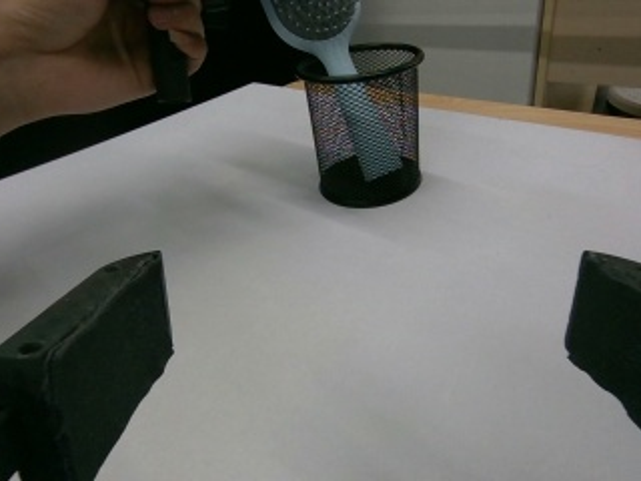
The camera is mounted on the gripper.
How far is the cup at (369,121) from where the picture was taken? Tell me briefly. Approximately 29.0 cm.
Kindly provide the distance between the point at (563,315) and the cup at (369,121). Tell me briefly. Roughly 16.5 cm in a straight line.
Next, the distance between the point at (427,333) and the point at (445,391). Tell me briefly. About 3.5 cm, straight-line.
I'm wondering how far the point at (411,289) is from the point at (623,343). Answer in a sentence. They're about 16.9 cm apart.
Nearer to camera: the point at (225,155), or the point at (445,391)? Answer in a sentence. Pretty sure it's the point at (445,391).
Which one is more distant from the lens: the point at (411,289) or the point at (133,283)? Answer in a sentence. The point at (411,289) is the farther one.
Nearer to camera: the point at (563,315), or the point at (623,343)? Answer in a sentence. The point at (623,343) is the nearer one.
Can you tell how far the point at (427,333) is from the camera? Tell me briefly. About 21.9 cm.
